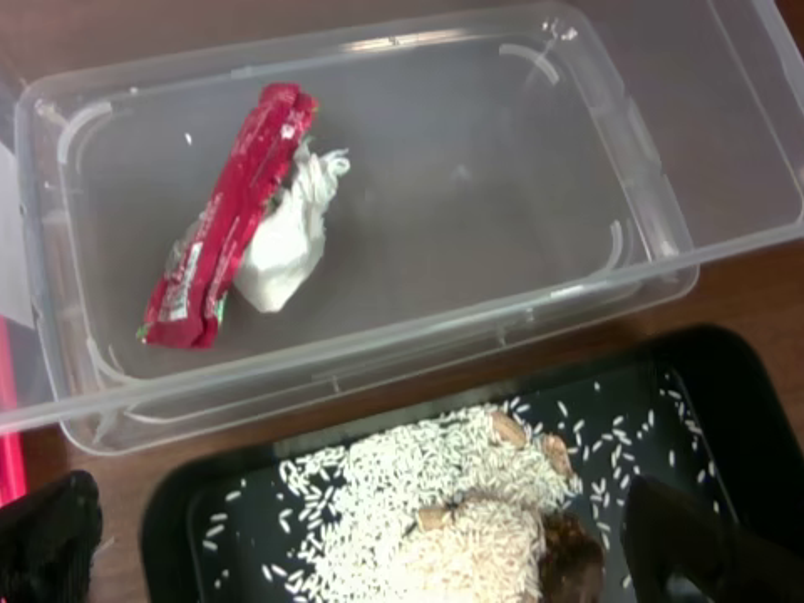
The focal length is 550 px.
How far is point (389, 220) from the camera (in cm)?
27.8
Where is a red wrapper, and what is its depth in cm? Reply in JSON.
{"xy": [181, 319], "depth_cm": 21.2}
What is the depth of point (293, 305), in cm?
25.9
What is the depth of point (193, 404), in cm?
23.9
